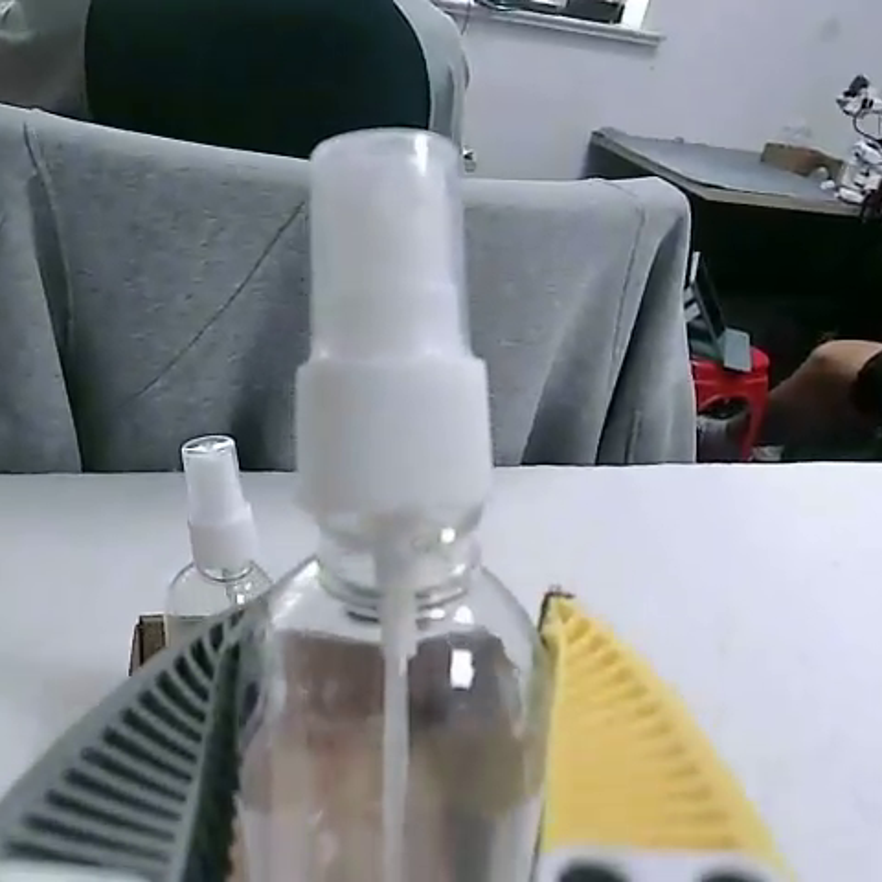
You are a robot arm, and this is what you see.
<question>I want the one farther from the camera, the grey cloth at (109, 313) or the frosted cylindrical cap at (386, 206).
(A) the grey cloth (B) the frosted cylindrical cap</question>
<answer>(A) the grey cloth</answer>
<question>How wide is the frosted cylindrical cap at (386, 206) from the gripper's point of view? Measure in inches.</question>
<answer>0.7 inches</answer>
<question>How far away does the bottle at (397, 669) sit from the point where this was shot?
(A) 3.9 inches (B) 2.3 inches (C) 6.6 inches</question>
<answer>(A) 3.9 inches</answer>
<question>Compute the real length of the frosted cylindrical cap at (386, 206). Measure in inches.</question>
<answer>1.0 inches</answer>
